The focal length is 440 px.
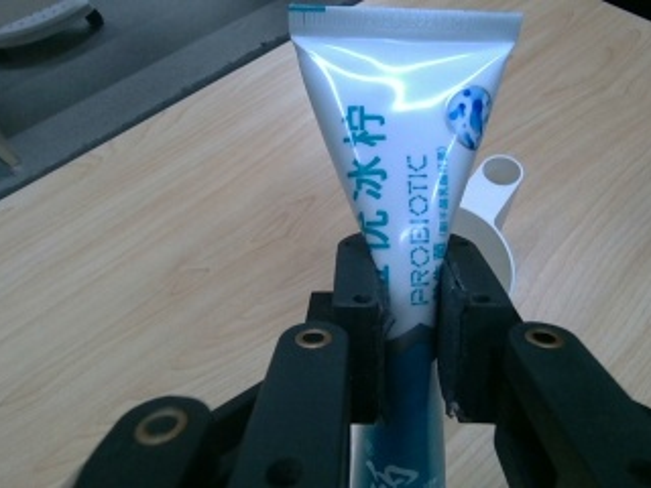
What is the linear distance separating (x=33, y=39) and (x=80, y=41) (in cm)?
13.8

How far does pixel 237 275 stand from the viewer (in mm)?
331

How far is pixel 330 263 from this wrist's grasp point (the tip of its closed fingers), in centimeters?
21.3

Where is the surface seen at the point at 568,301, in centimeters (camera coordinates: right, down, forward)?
(16.2, 3.9, 28.2)

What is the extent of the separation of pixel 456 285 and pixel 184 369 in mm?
259

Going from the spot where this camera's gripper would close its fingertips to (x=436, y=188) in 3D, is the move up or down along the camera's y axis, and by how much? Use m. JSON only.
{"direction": "up", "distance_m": 0.018}

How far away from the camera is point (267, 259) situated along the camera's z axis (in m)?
0.335

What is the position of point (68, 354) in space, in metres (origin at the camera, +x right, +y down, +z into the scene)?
(-0.177, 0.077, 0.318)

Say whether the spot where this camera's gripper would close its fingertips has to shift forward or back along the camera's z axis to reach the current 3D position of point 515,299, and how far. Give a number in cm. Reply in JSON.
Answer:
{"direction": "forward", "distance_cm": 17.6}

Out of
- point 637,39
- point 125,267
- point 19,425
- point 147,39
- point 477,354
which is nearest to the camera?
point 477,354

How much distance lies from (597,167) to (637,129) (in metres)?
0.059

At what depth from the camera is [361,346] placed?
79 millimetres

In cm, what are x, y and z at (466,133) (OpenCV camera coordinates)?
(2.7, -2.1, 8.2)

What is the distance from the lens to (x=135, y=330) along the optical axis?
12.60 inches

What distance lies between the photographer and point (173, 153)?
40.7 centimetres

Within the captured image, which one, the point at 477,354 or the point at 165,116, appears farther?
the point at 165,116

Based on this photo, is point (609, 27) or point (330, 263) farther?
point (609, 27)

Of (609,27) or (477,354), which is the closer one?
(477,354)

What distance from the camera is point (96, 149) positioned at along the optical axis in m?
0.423

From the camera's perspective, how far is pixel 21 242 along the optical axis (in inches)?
14.87

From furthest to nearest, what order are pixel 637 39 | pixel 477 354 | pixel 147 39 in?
pixel 147 39, pixel 637 39, pixel 477 354

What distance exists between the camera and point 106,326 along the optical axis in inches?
12.79

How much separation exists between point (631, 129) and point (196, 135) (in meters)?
0.379

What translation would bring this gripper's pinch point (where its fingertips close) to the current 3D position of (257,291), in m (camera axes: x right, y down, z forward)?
(-0.066, 0.027, 0.209)

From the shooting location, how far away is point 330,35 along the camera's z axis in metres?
0.080

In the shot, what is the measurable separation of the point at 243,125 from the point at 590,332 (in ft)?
1.082

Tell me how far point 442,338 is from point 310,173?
0.296 meters
